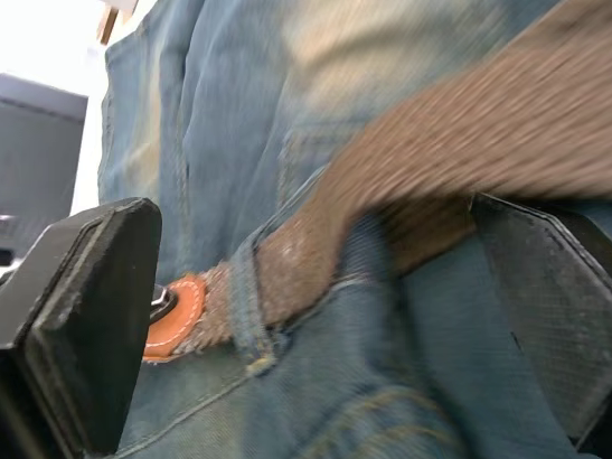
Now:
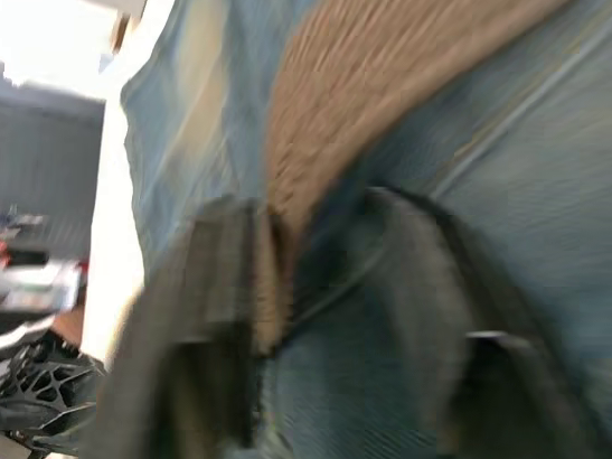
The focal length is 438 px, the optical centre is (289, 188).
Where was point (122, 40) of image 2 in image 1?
[110, 33]
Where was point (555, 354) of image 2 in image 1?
on the gripper
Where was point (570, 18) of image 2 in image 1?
out of view
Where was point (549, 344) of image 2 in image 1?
on the gripper
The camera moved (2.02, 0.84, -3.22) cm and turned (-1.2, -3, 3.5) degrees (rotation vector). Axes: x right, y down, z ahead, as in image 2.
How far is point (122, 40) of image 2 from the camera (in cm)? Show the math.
In image 1: (110, 33)
Lens distortion: small
Corrected for the turn = (110, 33) rotated by (1.2, 3, -3.5) degrees = (126, 36)
Disparity in x = 126 - 122 = 4 px, too small to triangulate
Estimated depth ~ 72.5 cm
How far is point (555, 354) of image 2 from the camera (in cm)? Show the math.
In image 1: it moves with the camera, so can't triangulate
Estimated depth ~ 6.2 cm
